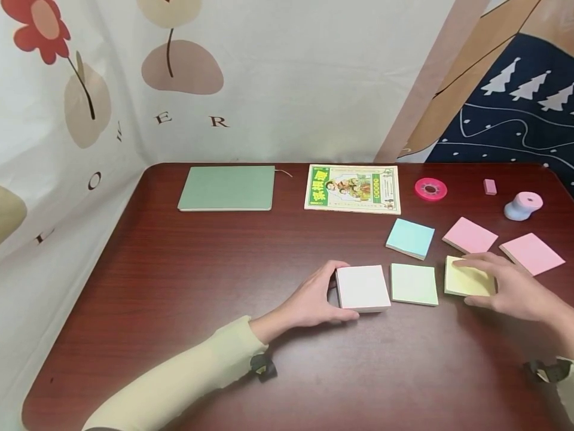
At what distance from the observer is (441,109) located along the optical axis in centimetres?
55.4

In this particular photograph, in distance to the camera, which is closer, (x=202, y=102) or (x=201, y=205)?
(x=202, y=102)

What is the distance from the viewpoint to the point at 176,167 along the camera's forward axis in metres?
0.732

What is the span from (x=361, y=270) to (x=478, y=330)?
0.222 metres

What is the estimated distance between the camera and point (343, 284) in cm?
45.9

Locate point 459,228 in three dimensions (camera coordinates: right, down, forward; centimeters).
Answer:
(35.1, 2.9, 55.6)

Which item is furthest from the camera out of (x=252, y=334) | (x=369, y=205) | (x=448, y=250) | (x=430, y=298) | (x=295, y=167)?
(x=295, y=167)

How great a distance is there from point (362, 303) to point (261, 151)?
0.440m

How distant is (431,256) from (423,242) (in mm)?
34

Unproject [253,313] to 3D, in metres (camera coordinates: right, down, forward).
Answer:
(-0.059, 0.191, 0.500)

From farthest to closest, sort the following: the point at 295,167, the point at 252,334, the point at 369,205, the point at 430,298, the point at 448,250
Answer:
the point at 295,167 → the point at 369,205 → the point at 448,250 → the point at 430,298 → the point at 252,334

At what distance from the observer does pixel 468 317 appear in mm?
465

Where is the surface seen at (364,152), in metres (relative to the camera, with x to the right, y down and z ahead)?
(0.186, -0.168, 0.666)

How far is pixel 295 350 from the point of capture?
0.452 m

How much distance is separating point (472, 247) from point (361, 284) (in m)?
0.252

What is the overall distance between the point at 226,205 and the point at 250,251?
135 mm

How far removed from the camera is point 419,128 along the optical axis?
1.956 ft

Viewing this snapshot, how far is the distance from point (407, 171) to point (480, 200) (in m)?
0.172

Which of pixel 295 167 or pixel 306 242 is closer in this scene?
pixel 306 242

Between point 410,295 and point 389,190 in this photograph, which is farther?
point 389,190

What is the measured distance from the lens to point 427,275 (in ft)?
1.654

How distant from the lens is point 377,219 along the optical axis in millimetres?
589

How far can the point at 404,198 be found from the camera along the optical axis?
618mm
